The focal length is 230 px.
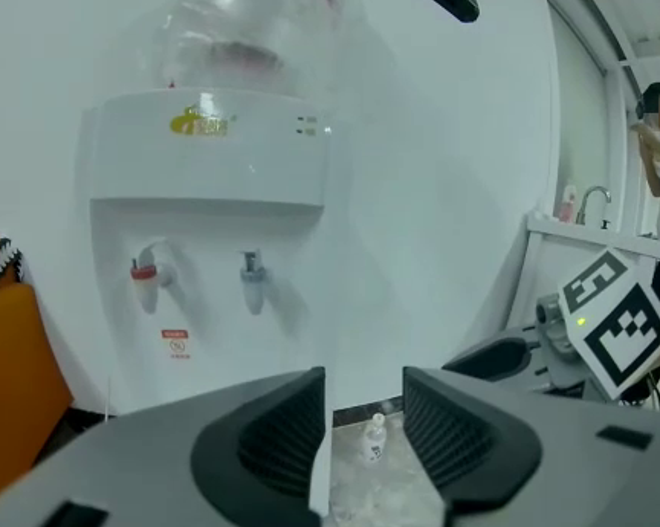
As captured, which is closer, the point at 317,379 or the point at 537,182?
the point at 317,379

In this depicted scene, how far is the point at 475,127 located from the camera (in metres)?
0.55

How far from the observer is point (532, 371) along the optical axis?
4.91 inches

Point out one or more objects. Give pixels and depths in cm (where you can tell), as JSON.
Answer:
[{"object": "red tap", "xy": [147, 271]}, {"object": "grey tap", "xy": [249, 268], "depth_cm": 21.2}]

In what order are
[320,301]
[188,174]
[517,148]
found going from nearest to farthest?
[188,174] → [320,301] → [517,148]

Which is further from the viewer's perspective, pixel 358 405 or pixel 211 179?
pixel 358 405

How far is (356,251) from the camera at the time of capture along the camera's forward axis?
0.57 m

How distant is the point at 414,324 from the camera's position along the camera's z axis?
2.218 feet

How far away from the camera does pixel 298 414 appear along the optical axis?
93 millimetres

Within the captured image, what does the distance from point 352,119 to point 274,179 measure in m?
0.39

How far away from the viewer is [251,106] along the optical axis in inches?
7.38

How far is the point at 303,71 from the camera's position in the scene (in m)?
0.40

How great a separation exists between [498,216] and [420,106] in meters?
0.46

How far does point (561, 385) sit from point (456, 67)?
0.80m

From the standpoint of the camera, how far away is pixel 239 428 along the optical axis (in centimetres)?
6.6

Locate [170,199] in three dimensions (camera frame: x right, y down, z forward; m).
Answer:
(-0.150, -0.058, 0.193)

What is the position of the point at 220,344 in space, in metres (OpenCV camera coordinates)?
(-0.139, 0.102, 0.276)

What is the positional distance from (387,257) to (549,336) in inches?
18.54
